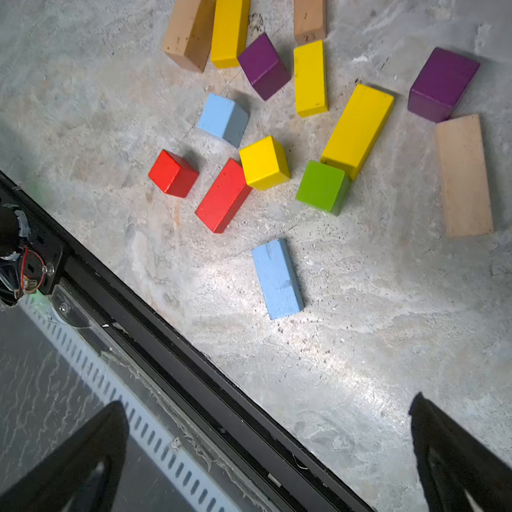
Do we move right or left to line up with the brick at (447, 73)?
I'd say right.
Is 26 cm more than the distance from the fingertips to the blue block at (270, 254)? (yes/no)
Yes
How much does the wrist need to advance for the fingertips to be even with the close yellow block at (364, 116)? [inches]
Roughly 6.9 in.
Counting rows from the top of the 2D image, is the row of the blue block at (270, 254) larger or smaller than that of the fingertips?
The row number is smaller for the blue block at (270, 254).
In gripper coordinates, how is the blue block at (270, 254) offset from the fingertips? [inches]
The gripper should go 0.2 in to the right, 0.9 in down and 6.2 in forward.
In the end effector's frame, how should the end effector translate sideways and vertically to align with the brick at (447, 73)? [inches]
The in-plane displacement from the gripper axis to the brick at (447, 73) amounts to 4.7 in to the right and 4.0 in up.
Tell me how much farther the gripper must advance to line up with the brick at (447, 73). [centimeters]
Approx. 15.3 cm.
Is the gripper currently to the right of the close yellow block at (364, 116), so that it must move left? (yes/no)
No
